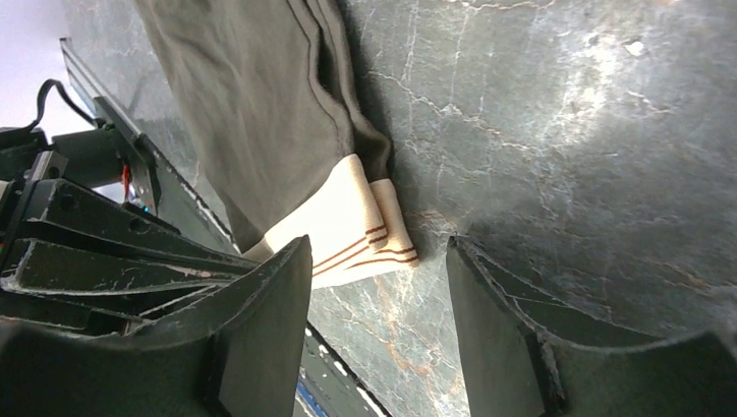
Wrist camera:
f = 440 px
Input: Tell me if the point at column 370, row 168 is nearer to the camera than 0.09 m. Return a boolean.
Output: false
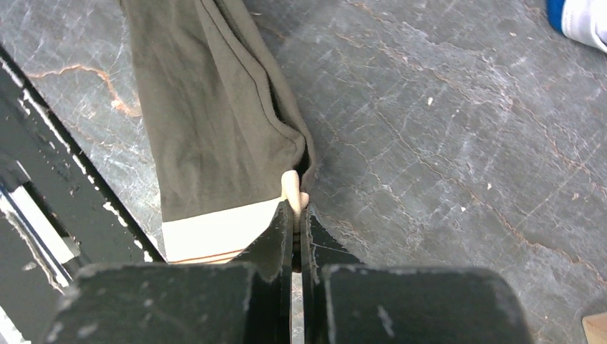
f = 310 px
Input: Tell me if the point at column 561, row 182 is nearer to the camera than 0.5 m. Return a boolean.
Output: true
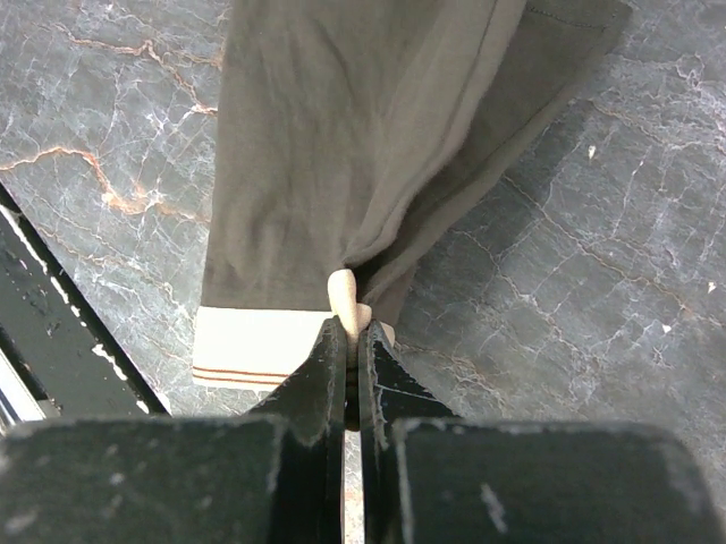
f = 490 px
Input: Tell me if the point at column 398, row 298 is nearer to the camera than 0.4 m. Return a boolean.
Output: true
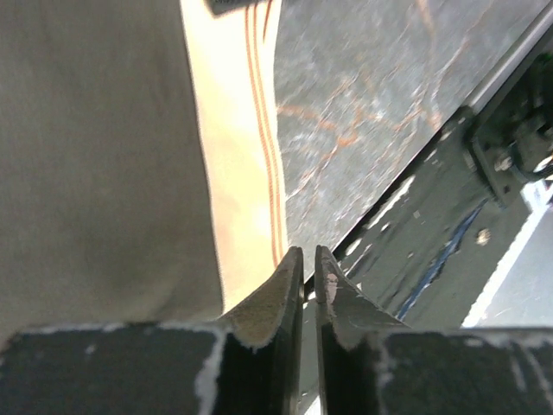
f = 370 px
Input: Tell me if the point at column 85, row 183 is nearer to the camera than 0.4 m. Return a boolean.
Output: true
